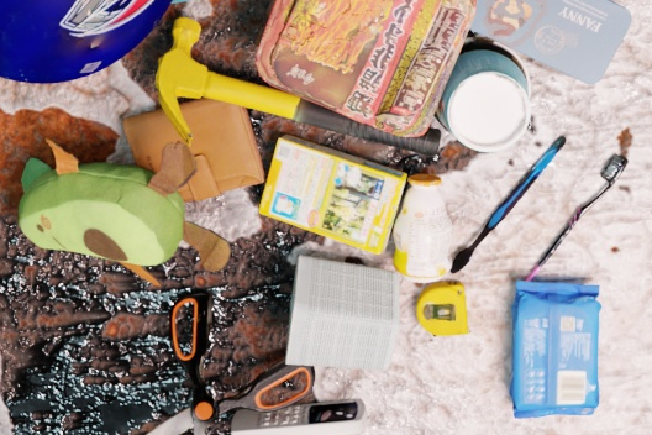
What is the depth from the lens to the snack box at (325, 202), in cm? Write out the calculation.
Edges: (267, 173), (396, 215)
Physical span across the line of sight ~ 14.3 cm
Apparent span = sqrt((396 - 267)**2 + (215 - 173)**2) = 136 px
Focal length ~ 1130 px
Distance from the camera = focal length * physical span / apparent span = 1130 * 14.3 / 136 = 118.8 cm
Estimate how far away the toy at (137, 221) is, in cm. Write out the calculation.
Edges: (27, 238), (225, 239)
Physical span across the line of sight ~ 20.5 cm
Apparent span = sqrt((225 - 27)**2 + (239 - 238)**2) = 198 px
Distance from the camera = focal length * physical span / apparent span = 1130 * 20.5 / 198 = 117.0 cm
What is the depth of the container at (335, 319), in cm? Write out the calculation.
Edges: (290, 312), (399, 312)
Physical span across the line of sight ~ 11.4 cm
Apparent span = 399 - 290 = 109 px
Distance from the camera = focal length * physical span / apparent span = 1130 * 11.4 / 109 = 118.2 cm
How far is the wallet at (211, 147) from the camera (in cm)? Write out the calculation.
Edges: (135, 162), (254, 132)
Physical span across the line of sight ~ 13.1 cm
Apparent span = sqrt((254 - 135)**2 + (162 - 132)**2) = 123 px
Distance from the camera = focal length * physical span / apparent span = 1130 * 13.1 / 123 = 120.3 cm
